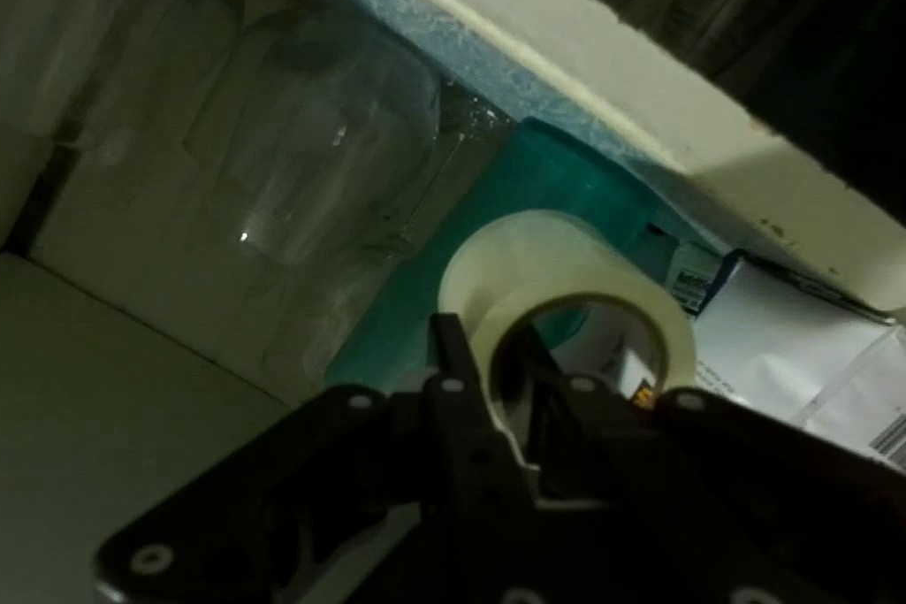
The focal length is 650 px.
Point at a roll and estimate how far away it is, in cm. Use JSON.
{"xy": [533, 266], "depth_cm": 15.7}
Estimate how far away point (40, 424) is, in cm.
34.1
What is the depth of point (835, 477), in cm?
9.9
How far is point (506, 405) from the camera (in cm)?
15.7
